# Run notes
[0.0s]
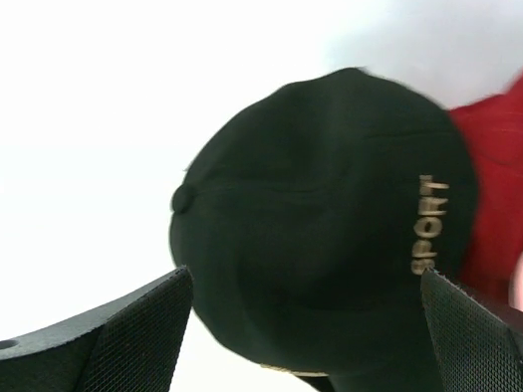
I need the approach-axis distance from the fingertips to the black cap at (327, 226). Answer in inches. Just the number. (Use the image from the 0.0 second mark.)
1.3
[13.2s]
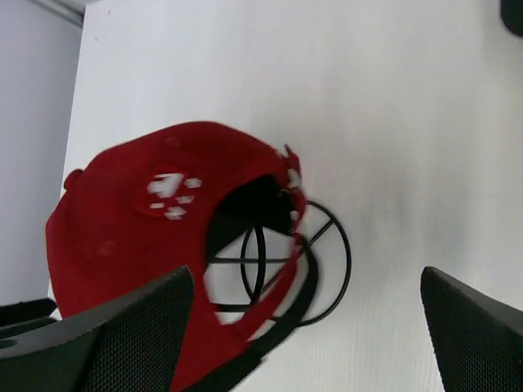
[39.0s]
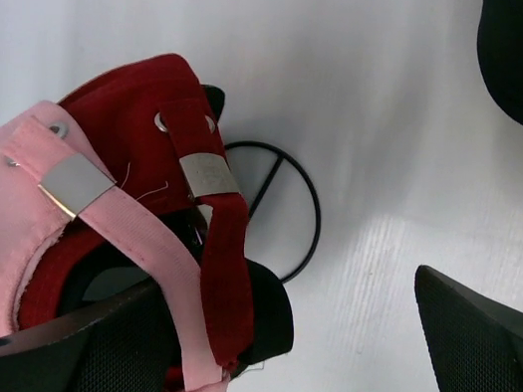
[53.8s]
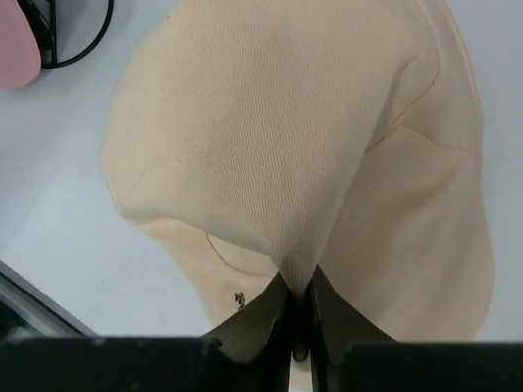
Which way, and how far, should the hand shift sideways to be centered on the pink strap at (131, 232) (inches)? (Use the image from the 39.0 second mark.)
2.2 left
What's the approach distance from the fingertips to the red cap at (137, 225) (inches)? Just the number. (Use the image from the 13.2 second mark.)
2.0
